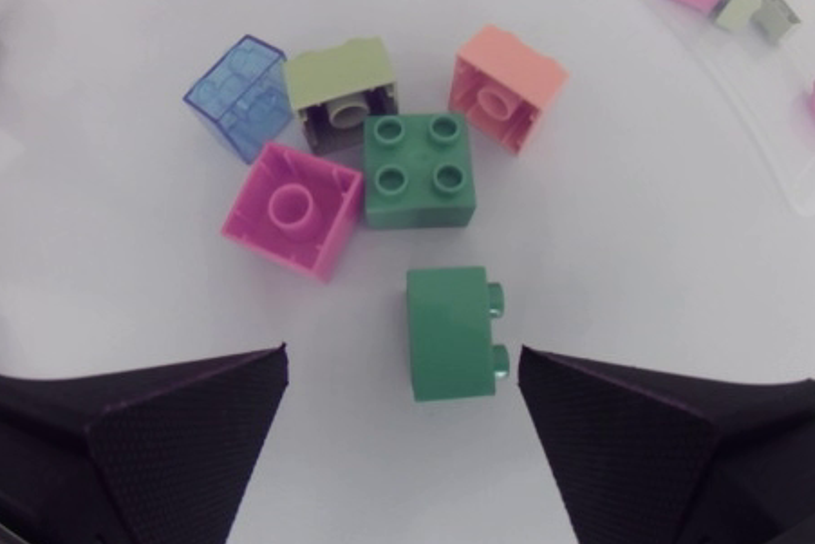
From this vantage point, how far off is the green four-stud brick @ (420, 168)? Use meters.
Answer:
Around 0.116 m
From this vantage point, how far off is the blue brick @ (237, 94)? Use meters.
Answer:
Around 0.113 m
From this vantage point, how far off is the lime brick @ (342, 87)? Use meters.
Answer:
Around 0.110 m
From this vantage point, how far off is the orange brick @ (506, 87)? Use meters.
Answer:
Around 0.111 m
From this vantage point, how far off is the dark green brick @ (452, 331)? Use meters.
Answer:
Around 0.096 m
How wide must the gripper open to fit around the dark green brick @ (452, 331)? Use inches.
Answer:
Around 0.8 in
